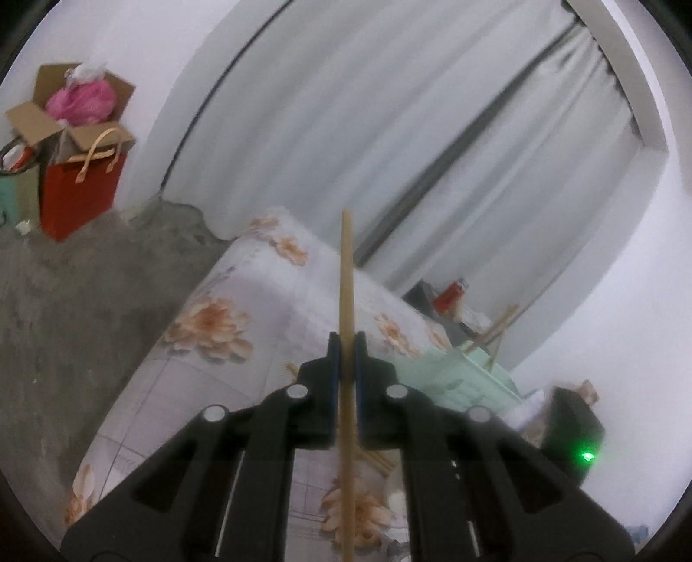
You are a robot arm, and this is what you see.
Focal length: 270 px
<question>Tell me the distance from the camera to point (317, 127). Reply in plain English.</question>
<answer>The distance between the camera and point (317, 127) comes out to 0.946 m.</answer>
<question>Depth reading at point (270, 377)? Reply in plain English.</question>
<answer>Point (270, 377) is at a depth of 0.257 m.</answer>
<question>Find a single wooden chopstick and give the pixel.</question>
<answer>(346, 277)</answer>
<question>Point to the floral tablecloth.</question>
<answer>(225, 329)</answer>
